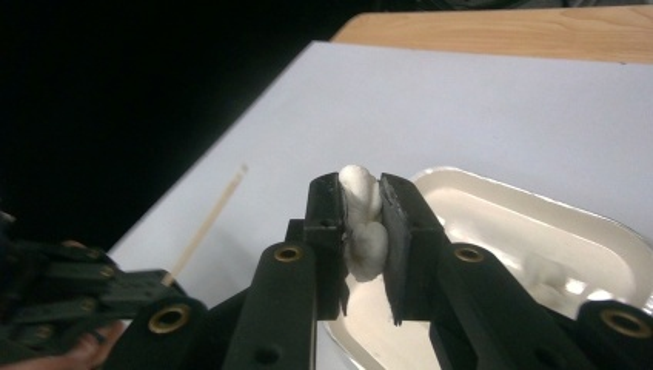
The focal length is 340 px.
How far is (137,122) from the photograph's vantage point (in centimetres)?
76.5

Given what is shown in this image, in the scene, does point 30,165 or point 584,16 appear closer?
point 584,16

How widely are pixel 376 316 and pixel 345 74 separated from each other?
310 millimetres

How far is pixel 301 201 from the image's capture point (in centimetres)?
33.6

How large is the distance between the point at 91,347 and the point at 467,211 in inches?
10.25

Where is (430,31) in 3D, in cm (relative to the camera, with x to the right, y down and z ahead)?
(13.6, -19.8, 43.2)

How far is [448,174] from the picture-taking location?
0.252 meters

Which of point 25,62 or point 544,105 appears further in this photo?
point 25,62

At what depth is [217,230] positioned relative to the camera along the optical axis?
1.227ft

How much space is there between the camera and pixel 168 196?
473 millimetres

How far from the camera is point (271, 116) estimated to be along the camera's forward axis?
1.526 ft

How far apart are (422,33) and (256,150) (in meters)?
0.266

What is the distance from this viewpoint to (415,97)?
344 millimetres

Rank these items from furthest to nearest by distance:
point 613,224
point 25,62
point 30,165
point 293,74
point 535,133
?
point 30,165 → point 25,62 → point 293,74 → point 535,133 → point 613,224

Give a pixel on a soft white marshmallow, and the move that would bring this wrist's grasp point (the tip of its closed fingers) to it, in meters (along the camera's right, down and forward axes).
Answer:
[362,224], offset (0.002, 0.005, -0.014)

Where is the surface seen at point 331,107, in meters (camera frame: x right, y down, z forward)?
(0.007, -0.094, 0.407)

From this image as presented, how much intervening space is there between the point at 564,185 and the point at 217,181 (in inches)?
14.49

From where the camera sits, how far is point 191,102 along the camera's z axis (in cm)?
79.7
